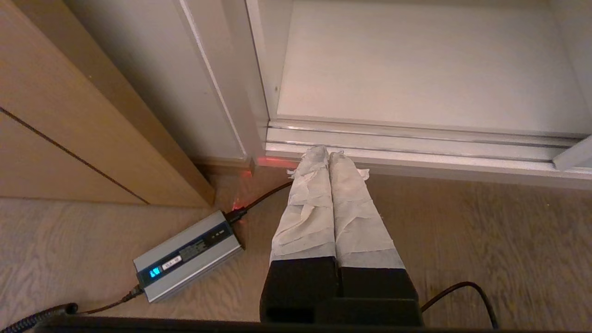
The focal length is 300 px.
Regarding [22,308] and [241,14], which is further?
[22,308]

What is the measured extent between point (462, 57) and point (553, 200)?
43.7cm

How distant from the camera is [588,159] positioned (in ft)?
2.15

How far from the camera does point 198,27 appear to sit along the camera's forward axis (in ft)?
1.27

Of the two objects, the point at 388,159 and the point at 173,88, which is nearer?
the point at 173,88

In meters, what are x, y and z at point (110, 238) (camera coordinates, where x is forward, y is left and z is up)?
(0.701, 0.439, -0.164)

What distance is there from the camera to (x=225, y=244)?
650 millimetres

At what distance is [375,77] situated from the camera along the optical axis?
81.2 centimetres

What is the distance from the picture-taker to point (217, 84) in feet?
1.61

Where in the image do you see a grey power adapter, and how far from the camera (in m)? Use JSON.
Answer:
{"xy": [187, 254], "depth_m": 0.642}

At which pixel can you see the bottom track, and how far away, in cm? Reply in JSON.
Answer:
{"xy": [416, 143], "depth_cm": 73.6}

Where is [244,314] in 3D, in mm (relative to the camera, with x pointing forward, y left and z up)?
(633, 110, -309)

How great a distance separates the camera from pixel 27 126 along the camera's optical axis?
1.348ft

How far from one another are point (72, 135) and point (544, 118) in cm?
100.6

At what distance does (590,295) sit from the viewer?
64.0 cm

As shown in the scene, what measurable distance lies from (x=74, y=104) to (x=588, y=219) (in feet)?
3.42

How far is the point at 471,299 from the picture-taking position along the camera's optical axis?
644 mm

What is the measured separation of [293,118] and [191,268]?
423 millimetres

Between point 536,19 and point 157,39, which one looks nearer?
point 157,39
